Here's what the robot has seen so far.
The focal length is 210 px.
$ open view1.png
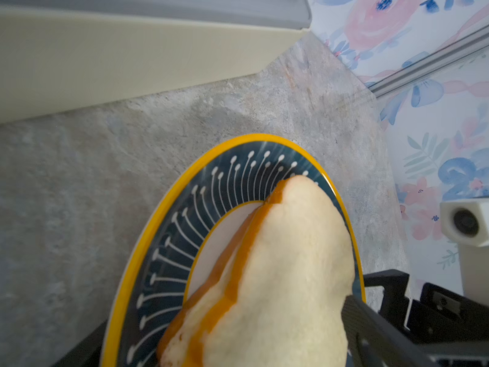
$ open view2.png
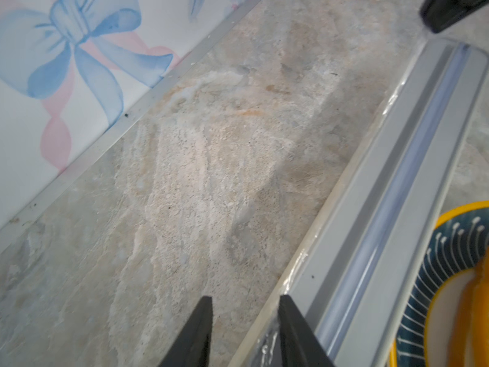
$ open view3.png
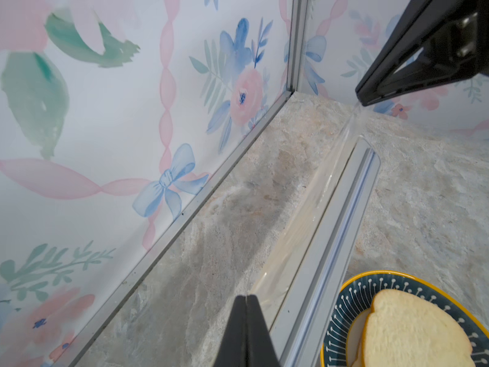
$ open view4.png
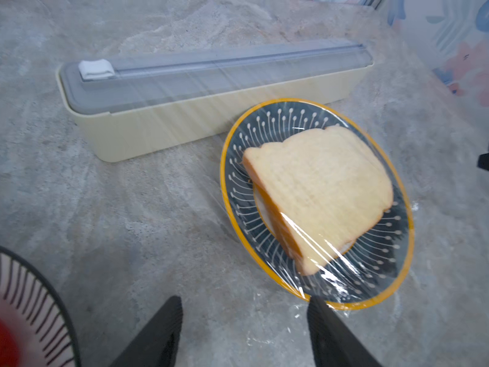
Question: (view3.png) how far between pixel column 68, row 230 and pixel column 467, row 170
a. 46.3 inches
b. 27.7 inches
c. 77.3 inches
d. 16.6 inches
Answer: b

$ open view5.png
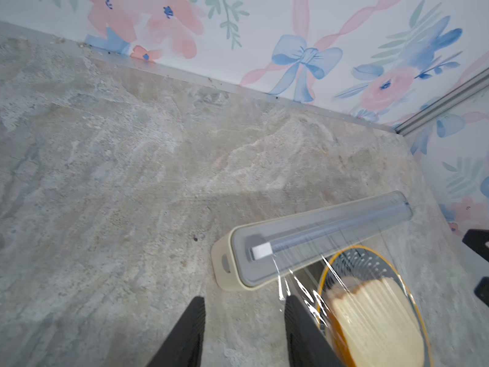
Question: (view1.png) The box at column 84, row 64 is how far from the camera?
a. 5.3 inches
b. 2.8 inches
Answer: b

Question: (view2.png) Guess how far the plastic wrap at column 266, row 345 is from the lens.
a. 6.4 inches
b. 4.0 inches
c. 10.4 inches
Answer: b

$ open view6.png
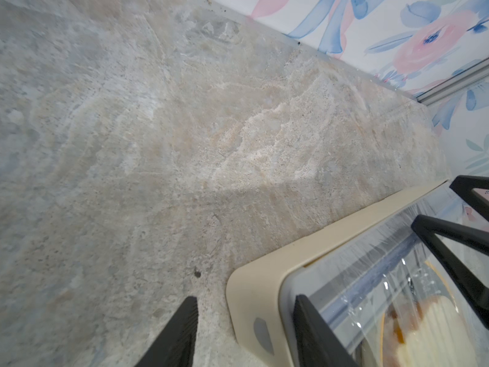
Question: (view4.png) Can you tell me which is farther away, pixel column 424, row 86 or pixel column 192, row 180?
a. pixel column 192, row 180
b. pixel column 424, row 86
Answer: b

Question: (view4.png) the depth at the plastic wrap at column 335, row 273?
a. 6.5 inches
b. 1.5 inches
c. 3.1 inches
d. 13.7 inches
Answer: a

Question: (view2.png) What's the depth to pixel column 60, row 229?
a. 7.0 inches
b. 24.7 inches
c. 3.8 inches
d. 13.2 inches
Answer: a

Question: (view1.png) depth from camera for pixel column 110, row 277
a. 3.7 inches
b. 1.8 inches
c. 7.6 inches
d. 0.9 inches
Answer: a

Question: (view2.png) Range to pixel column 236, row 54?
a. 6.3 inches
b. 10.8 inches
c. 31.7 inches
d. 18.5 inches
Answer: b

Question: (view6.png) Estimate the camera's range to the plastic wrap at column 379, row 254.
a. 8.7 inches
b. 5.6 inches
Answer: b

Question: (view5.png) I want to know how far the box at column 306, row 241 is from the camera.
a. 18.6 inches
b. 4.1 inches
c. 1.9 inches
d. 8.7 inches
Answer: d

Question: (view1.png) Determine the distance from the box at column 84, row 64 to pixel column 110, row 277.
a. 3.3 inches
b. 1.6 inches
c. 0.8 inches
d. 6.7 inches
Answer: a

